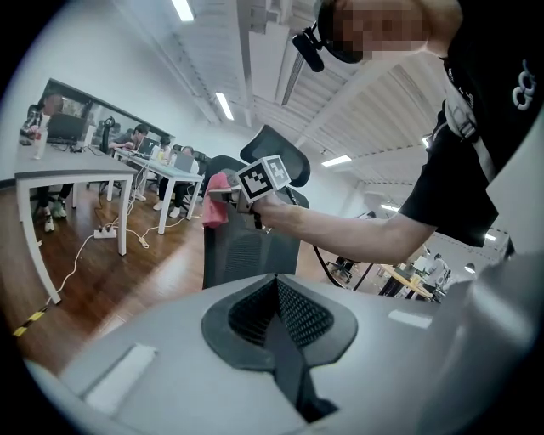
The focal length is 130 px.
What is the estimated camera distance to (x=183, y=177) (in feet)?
3.878

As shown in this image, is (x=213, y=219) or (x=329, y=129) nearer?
(x=213, y=219)

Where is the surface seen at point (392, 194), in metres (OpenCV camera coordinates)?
(3.542, -0.632, 3.036)

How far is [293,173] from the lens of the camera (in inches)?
20.21

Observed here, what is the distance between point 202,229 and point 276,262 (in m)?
1.685

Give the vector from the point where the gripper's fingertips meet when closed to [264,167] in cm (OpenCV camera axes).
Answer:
(-2.4, -13.7, 11.0)

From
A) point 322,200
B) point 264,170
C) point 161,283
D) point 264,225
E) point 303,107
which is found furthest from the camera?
point 322,200

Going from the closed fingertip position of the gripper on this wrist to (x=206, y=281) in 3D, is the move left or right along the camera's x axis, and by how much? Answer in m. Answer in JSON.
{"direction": "left", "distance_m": 0.185}

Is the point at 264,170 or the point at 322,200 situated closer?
the point at 264,170

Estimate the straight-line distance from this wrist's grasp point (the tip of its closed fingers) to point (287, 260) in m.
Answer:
0.434

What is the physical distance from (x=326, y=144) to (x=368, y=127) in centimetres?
149.4

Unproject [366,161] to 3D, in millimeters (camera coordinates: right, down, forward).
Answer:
(2275, -1331, 2626)

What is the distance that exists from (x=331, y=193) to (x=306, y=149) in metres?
1.654

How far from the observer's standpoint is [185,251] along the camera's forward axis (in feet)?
3.897

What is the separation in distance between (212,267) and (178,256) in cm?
112.2

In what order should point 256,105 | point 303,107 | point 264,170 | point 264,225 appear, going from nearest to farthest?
point 264,170, point 264,225, point 303,107, point 256,105

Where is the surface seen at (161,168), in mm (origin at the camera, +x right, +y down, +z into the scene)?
(-1120, -468, 1012)

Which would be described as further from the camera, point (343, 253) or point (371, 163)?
point (371, 163)

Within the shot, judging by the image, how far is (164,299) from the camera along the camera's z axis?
64.1 cm

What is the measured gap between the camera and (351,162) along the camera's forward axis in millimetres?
3217

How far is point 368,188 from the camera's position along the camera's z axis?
397.8 cm

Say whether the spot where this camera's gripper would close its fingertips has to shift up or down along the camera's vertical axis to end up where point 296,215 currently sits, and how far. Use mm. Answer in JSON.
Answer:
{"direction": "up", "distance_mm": 53}

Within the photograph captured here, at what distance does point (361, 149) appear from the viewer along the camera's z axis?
255.4cm

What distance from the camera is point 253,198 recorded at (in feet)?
0.800

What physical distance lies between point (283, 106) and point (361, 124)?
1711 millimetres

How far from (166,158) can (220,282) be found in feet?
7.104

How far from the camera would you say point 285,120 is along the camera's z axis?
295.2 cm
